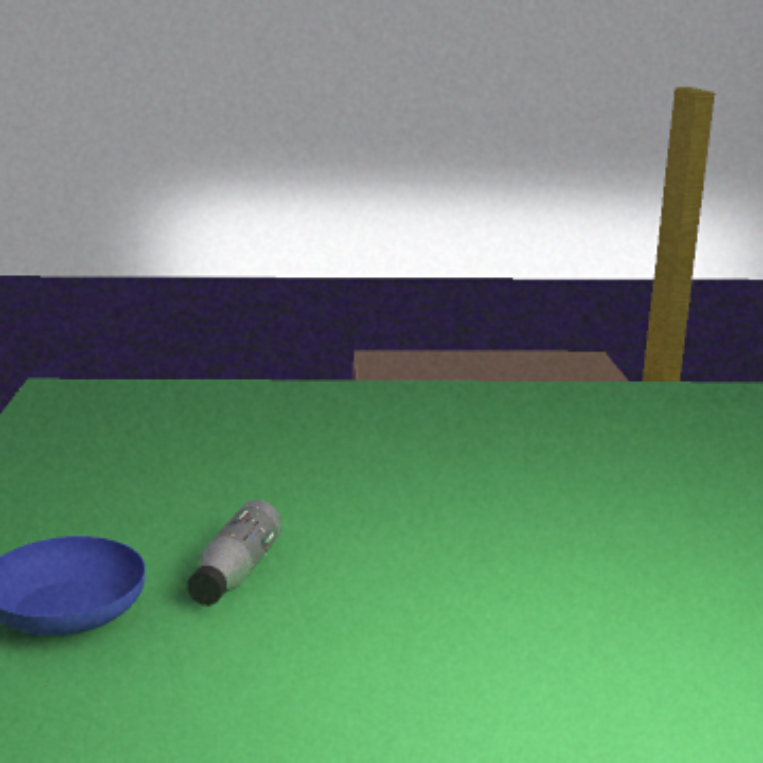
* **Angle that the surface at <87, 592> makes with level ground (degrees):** 1
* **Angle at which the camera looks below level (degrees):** 19
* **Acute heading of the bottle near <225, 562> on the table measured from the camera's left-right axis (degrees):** 75
